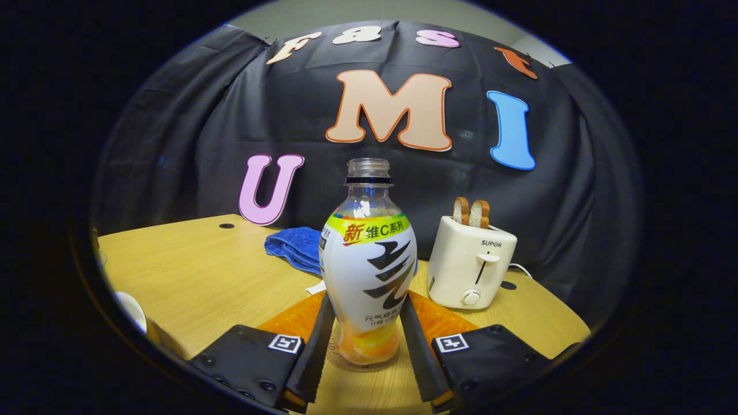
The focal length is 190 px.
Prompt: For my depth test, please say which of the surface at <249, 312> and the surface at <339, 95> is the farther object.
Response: The surface at <339, 95>

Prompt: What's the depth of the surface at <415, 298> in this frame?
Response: 115 mm

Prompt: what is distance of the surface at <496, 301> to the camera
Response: 286 mm

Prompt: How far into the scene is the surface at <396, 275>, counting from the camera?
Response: 89 mm

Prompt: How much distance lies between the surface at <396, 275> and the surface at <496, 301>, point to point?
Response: 374 mm

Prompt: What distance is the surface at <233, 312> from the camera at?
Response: 174 mm

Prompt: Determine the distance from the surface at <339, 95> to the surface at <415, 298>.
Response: 674 mm

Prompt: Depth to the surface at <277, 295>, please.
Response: 252 mm

